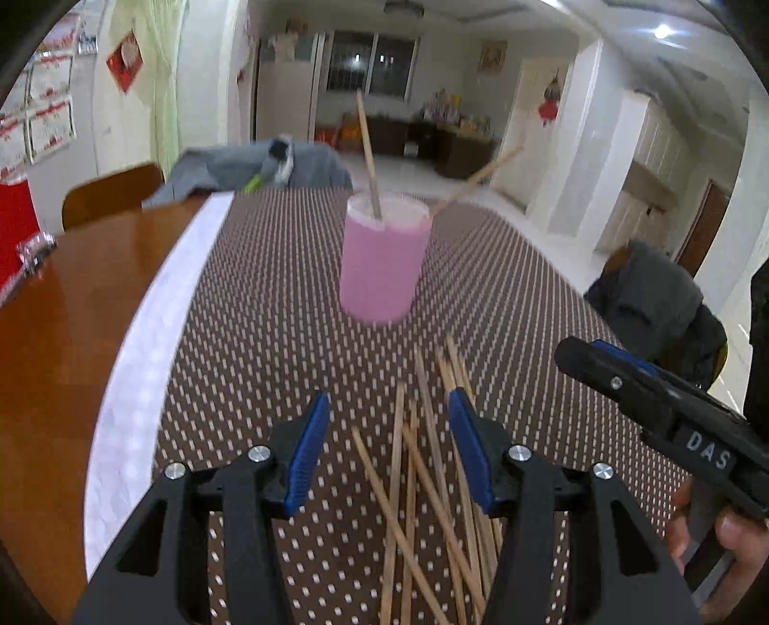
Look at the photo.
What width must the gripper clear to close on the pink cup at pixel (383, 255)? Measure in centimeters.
7.2
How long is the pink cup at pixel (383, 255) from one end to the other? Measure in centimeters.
12.7
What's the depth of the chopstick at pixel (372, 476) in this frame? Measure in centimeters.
17.7
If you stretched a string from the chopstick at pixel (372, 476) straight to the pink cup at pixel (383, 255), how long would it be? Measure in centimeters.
16.9
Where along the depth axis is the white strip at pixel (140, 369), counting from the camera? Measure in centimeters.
19.5
